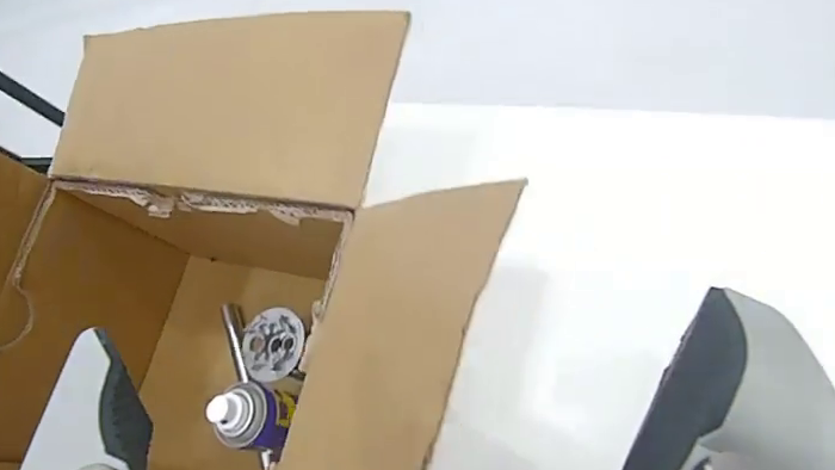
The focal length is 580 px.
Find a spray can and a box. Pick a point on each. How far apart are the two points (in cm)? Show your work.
Spray can: at (253, 416), depth ≈ 36.7 cm
Box: at (216, 150), depth ≈ 36.2 cm
Difference across the image ≈ 16.9 cm
Depth difference = 36.7 − 36.2 = 0.5 cm
Total distance = √(difference across the image² + depth difference²) = √(16.9² + 0.5²) = 16.9 cm
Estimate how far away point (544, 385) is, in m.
0.40
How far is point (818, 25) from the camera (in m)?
1.01
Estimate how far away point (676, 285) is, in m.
0.39
